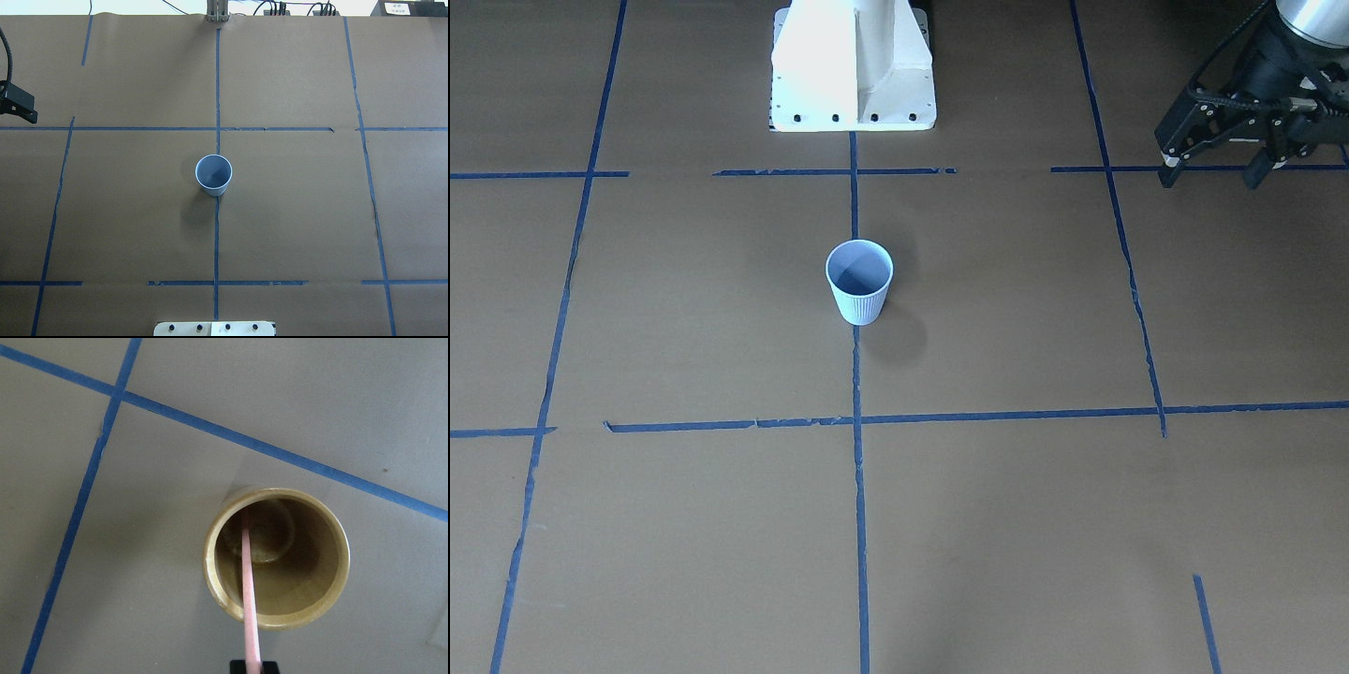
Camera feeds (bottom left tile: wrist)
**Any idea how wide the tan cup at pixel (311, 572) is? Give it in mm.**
90 mm.

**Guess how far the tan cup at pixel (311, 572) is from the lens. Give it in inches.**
9 in.

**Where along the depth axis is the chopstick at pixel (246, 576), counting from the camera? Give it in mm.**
206 mm.

